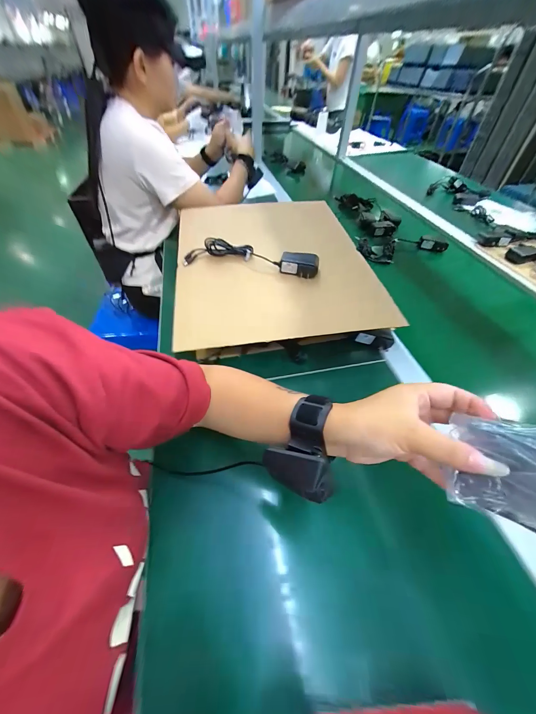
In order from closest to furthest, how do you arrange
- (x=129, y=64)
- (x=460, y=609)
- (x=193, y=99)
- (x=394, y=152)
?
(x=460, y=609)
(x=129, y=64)
(x=394, y=152)
(x=193, y=99)

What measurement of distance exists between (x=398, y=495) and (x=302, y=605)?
0.163m

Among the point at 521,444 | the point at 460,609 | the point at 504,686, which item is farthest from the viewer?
the point at 460,609

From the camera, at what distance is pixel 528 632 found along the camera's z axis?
0.785ft

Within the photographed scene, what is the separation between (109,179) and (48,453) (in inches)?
31.39

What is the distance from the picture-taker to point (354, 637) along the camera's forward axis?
0.858 ft

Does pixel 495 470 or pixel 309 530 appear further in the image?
pixel 309 530

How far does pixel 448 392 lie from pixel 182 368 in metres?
0.256

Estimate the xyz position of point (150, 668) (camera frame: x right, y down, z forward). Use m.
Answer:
(-0.108, 0.285, 0.239)

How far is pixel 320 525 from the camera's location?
0.330m

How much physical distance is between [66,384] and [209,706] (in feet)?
0.975

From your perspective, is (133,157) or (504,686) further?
(133,157)

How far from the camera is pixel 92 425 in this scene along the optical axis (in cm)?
20.0

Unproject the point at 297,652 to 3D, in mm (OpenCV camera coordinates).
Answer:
(28, 283, 254)

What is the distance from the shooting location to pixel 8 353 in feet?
0.520

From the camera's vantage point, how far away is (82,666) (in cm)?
17.1

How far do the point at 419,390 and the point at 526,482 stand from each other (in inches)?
3.35

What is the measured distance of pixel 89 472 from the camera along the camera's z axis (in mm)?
202

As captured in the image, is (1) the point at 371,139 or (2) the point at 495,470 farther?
(1) the point at 371,139

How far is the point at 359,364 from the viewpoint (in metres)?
0.478

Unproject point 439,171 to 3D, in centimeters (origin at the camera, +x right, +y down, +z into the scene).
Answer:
(103.1, -112.4, 165.1)

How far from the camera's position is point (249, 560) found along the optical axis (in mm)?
310

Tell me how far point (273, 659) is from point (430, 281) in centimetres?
77.6
